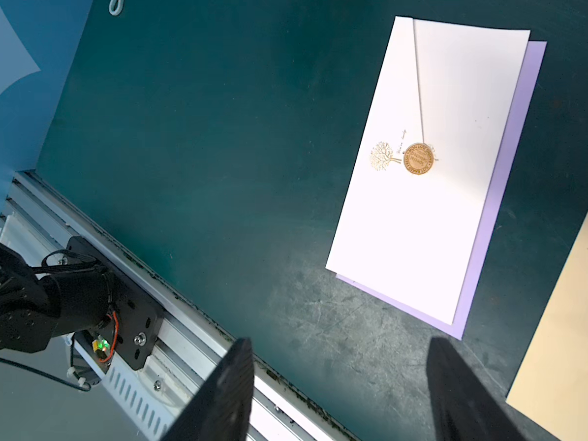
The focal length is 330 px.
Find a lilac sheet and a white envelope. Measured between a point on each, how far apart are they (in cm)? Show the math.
Lilac sheet: pixel (535, 48), depth ≈ 26.1 cm
White envelope: pixel (404, 238), depth ≈ 28.0 cm
Gap across the image ≈ 17.4 cm
Depth gap = 28.0 - 26.1 = 1.9 cm
Distance = √(gap across the image² + depth gap²) = √(17.4² + 1.9²) = 17.5 cm
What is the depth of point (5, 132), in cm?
52.5
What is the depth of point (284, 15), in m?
0.37
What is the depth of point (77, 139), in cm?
50.2
